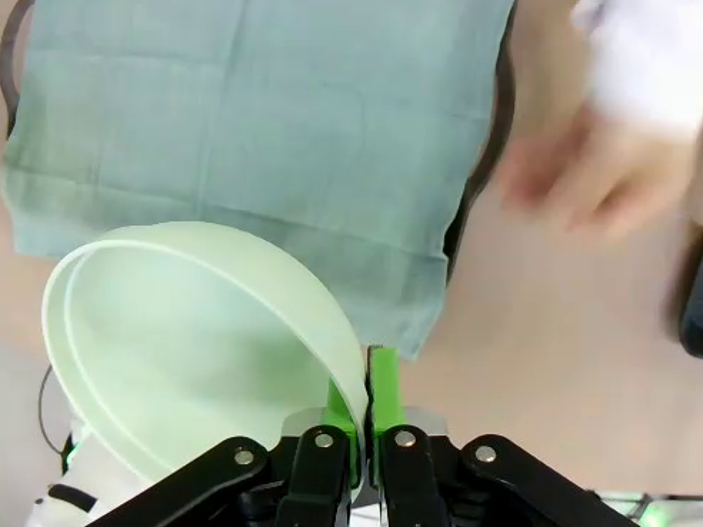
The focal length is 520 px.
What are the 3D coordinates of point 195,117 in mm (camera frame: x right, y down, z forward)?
(-121, -112, 377)

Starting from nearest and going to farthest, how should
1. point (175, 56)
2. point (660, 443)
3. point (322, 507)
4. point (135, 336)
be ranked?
point (322, 507) → point (135, 336) → point (175, 56) → point (660, 443)

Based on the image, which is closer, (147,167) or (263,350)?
(263,350)

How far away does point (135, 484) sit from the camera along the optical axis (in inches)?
20.62

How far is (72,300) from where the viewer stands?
5.73 inches

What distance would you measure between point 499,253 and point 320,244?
0.445 ft

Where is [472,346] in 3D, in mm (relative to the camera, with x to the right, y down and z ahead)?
(97, 67, 408)

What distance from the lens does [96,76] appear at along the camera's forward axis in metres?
0.376

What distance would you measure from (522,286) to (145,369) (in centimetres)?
30.4

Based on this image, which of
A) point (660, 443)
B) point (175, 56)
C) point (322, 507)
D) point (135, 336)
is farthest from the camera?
point (660, 443)

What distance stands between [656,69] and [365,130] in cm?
23.2

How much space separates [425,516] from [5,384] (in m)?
2.068

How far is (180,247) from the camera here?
0.380 ft

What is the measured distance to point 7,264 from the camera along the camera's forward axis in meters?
0.444

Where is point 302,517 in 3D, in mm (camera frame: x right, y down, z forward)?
(-9, 46, 87)

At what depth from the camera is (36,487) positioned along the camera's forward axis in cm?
175.8

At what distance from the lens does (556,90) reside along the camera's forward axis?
0.346 m

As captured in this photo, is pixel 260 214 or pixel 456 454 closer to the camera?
pixel 456 454

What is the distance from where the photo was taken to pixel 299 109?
0.365 meters

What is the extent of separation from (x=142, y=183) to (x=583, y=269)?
14.18 inches

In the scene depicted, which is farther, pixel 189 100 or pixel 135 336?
pixel 189 100

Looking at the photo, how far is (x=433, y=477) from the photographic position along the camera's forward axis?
3.78 inches

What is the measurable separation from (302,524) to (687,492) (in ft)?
1.748
